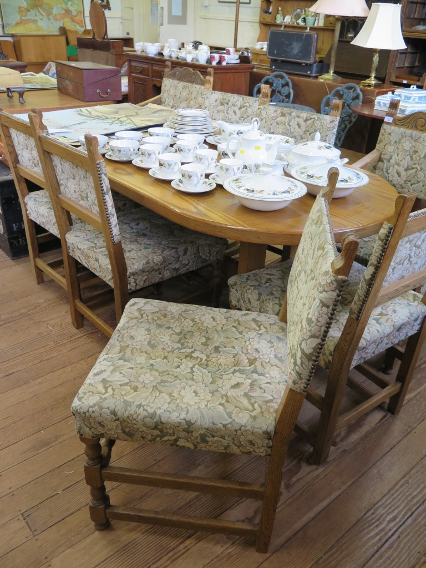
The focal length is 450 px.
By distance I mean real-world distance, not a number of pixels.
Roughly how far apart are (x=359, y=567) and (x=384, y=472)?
340 millimetres

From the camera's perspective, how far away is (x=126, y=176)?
1657mm

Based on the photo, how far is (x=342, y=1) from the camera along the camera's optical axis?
3.57 metres

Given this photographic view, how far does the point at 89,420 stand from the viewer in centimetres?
102

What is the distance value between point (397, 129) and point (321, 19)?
12.8 feet

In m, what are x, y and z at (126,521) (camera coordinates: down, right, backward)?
(0.64, -0.23, -1.22)

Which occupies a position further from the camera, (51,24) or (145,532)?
(51,24)

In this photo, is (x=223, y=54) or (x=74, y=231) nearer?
(x=74, y=231)

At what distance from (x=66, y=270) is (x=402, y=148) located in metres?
1.63

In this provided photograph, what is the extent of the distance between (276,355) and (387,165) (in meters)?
1.43

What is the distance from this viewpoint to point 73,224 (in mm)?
1917

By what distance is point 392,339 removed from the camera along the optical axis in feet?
4.57

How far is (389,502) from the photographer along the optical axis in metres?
1.37

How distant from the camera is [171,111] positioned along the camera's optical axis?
105 inches

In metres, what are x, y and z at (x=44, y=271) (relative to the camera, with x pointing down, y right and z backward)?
(-0.06, -0.83, -2.20)

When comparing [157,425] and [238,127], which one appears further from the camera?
[238,127]

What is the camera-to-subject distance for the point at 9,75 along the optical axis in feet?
9.35

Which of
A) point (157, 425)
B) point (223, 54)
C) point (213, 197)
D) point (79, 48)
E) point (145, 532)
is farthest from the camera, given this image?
point (79, 48)

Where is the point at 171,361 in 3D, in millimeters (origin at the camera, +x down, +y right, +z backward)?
(198, -107, -1143)

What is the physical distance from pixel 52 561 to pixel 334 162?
4.89 ft

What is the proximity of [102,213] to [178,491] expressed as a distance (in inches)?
35.8

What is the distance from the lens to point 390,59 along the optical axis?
4.12 meters

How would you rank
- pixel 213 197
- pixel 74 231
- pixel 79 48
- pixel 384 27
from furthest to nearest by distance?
pixel 79 48 → pixel 384 27 → pixel 74 231 → pixel 213 197
